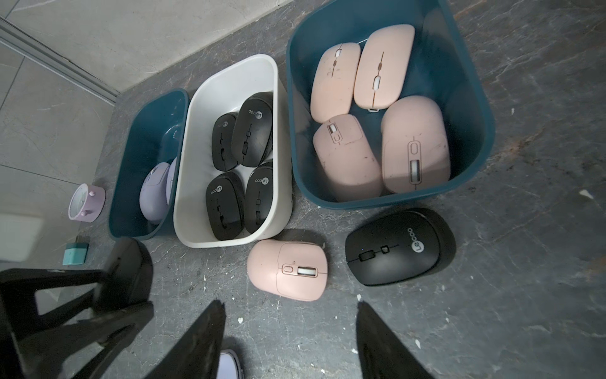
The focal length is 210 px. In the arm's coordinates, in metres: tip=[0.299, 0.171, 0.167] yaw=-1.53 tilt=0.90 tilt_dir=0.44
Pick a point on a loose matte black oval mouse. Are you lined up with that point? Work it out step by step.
Loose matte black oval mouse: at (400, 246)
Spot straight below the gripper: (356, 288)
Gap right in the image: about 0.048 m
Gap up in the image: about 0.036 m
Image right, in the arm's axes = (cos(yaw), sin(yaw)) = (cos(-1.53), sin(-1.53)) = (0.041, -0.999)
Image up, in the arm's axes = (-sin(yaw), cos(yaw)) = (0.999, 0.041)
Move = gap right * image right + gap up * image up = 0.048 * (0.041, -0.999) + 0.036 * (0.999, 0.041) = (0.038, -0.046) m
Target = tip + move = (0.299, 0.171) + (0.038, -0.046) = (0.337, 0.125) m
Distance to move = sqrt(0.038^2 + (-0.046)^2) = 0.060 m
Lined up (within 0.02 m)? 0.060 >= 0.02, so no
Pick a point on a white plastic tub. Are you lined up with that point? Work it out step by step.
White plastic tub: at (229, 79)
Spot straight below the gripper: (356, 288)
Gap right in the image: about -0.155 m
Gap up in the image: about 0.275 m
Image right, in the arm's axes = (cos(yaw), sin(yaw)) = (cos(-1.53), sin(-1.53)) = (0.041, -0.999)
Image up, in the arm's axes = (-sin(yaw), cos(yaw)) = (0.999, 0.041)
Move = gap right * image right + gap up * image up = -0.155 * (0.041, -0.999) + 0.275 * (0.999, 0.041) = (0.268, 0.166) m
Target = tip + move = (0.299, 0.171) + (0.268, 0.166) = (0.567, 0.337) m
Distance to move = sqrt(0.268^2 + 0.166^2) = 0.315 m
Lined up (within 0.02 m)? 0.315 >= 0.02, so no
